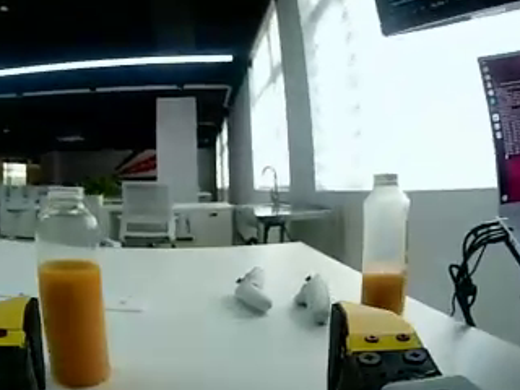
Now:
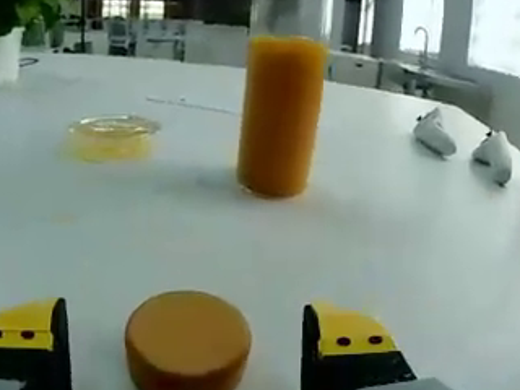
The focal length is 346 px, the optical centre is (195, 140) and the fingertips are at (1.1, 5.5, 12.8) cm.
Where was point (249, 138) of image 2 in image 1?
[52, 342]
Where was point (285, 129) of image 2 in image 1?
[74, 333]
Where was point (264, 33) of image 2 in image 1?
[44, 257]
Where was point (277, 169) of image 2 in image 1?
[78, 366]
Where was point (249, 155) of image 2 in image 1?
[55, 355]
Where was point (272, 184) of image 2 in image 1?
[77, 378]
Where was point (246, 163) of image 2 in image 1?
[55, 361]
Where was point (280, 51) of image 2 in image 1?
[60, 273]
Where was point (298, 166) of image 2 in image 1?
[95, 361]
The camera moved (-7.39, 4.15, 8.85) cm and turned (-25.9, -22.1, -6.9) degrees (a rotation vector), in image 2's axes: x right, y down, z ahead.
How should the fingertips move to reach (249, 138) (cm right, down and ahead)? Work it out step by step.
Same point in image 1: (52, 342)
Lens distortion: too large to triangulate
Depth: about 29.0 cm
Right of the camera = (x - centre x) * depth / focal length = (249 - 195) * 29.0 / 346 = 4.5 cm
Down from the camera = (y - centre y) * depth / focal length = (138 - 140) * 29.0 / 346 = -0.2 cm
Offset = (right, down, depth) - fingertips = (4.5, -0.2, 29.0) - (1.1, 5.5, 12.8) = (3.4, -5.7, 16.2) cm
Between the fingers? no
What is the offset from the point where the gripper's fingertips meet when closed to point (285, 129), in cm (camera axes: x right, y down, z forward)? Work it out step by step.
Same point in image 1: (74, 333)
Lens distortion: too large to triangulate
Depth: about 27.0 cm
Right of the camera: about 7.2 cm
Down from the camera: about -0.9 cm
Offset = (right, down, depth) - fingertips = (7.2, -0.9, 27.0) - (1.1, 5.5, 12.8) = (6.1, -6.4, 14.2) cm
Between the fingers? no
